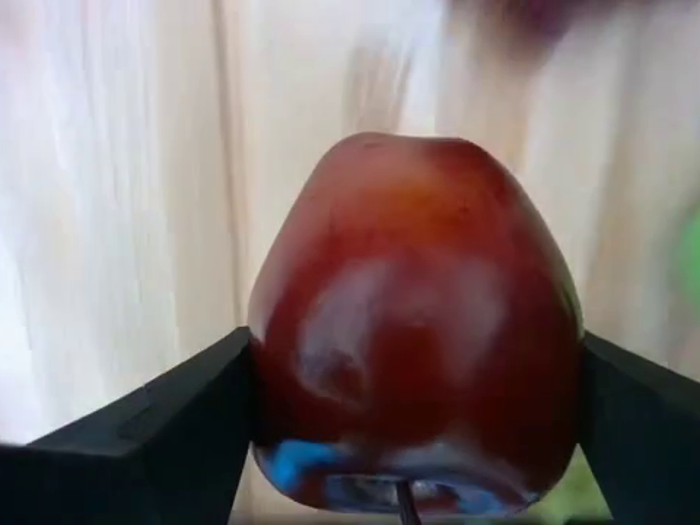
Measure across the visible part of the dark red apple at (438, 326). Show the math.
Real size: about 6.5 cm
Endpoints: (250, 316), (578, 334)
Size in the image = sqrt((578 - 250)^2 + (334 - 316)^2) = 328 px
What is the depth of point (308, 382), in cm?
8.6
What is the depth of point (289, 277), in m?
0.09
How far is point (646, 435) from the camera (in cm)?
7.5
